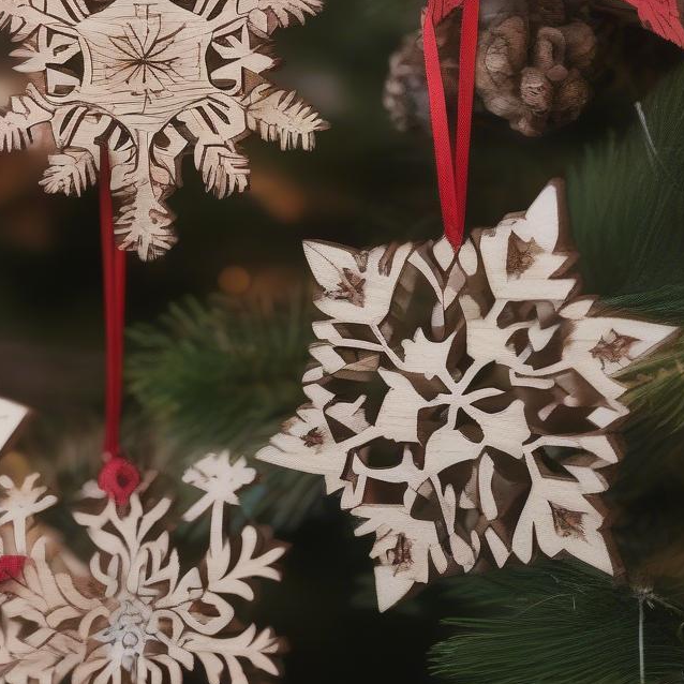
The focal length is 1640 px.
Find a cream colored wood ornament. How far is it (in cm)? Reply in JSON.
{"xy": [465, 400], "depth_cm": 35.3}
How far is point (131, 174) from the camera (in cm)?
36.9
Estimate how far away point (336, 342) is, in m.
0.36
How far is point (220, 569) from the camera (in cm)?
37.4
